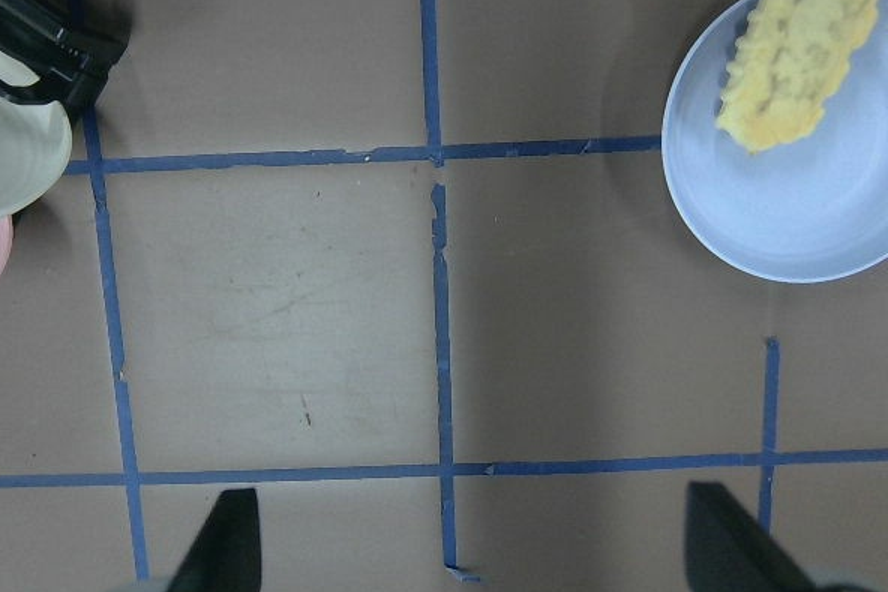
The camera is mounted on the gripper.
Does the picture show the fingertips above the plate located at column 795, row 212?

no

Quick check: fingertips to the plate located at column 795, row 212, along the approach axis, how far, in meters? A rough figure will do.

0.33 m

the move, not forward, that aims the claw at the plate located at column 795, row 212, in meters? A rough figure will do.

right: 0.25 m, then up: 0.05 m

